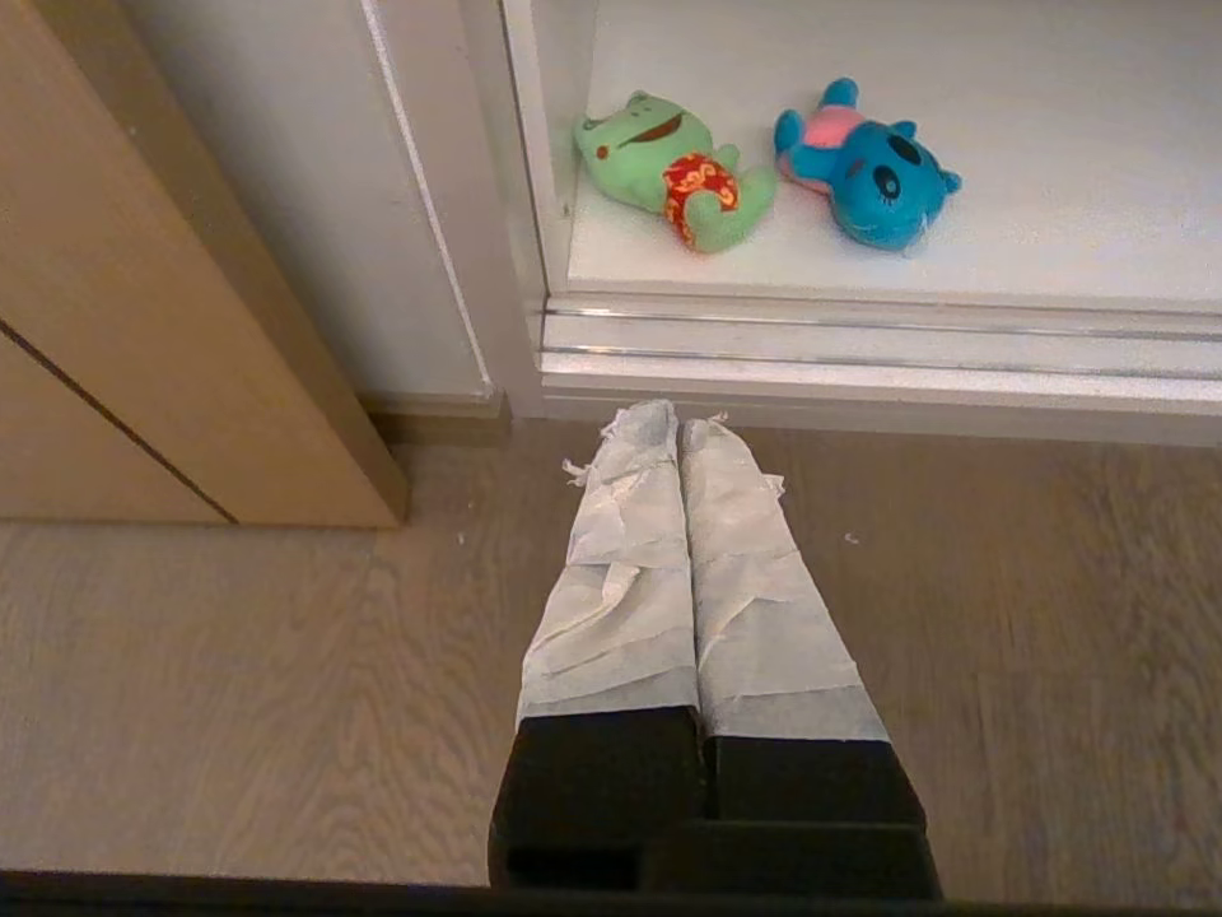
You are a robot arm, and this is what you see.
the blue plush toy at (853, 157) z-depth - 731 millimetres
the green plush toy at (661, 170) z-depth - 752 millimetres
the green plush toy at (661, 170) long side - 182 millimetres
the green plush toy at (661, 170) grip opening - 99 millimetres
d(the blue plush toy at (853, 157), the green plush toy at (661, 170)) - 170 millimetres
